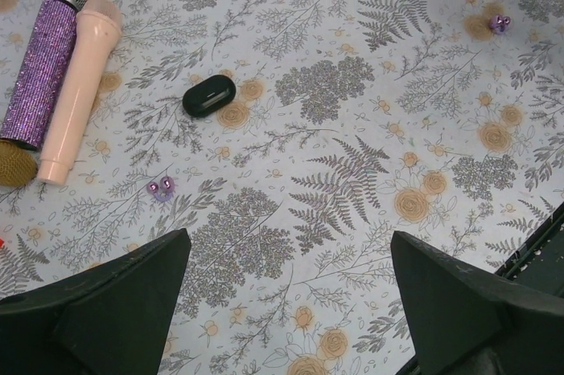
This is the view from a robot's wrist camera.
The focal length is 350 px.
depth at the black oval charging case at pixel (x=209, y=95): 401 millimeters
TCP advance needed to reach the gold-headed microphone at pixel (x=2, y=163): 167 millimeters
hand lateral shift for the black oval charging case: 96 millimeters to the left
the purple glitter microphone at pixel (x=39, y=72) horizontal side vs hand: left
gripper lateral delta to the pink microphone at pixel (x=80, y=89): 240 millimeters to the left
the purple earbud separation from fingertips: 272 millimeters
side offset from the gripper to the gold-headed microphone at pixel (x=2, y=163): 293 millimeters to the left
